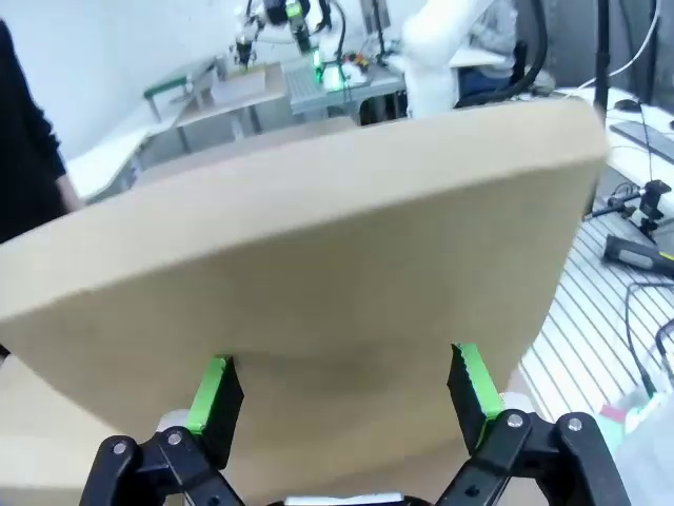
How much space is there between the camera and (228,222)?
0.306ft

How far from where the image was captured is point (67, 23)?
2021 mm

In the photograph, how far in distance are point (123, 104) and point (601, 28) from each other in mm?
3574

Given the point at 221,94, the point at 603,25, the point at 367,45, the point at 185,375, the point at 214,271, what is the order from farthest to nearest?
1. the point at 367,45
2. the point at 221,94
3. the point at 603,25
4. the point at 185,375
5. the point at 214,271

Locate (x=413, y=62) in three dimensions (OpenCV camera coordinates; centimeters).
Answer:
(16.0, -41.0, 71.7)

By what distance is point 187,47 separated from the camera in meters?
2.94

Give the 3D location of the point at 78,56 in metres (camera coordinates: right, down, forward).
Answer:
(-2.046, -1.599, 2.219)

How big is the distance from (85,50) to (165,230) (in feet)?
11.26

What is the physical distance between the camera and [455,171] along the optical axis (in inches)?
3.79

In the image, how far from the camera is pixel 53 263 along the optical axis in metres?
0.09

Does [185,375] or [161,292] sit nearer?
[161,292]

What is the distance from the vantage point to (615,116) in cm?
83.6

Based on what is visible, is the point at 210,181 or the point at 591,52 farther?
the point at 591,52

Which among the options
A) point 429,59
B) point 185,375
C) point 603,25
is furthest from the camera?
point 429,59

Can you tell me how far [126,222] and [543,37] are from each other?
2.606ft

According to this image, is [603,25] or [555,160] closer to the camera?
[555,160]

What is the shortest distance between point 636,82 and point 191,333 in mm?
1656

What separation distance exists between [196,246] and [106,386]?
8.7 cm

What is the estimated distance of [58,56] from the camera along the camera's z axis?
197.9cm

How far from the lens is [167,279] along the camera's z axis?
94mm

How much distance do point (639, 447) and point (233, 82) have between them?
209.1 cm

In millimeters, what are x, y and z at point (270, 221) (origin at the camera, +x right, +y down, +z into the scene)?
(-16, -9, 93)

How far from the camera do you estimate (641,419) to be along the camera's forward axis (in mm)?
295
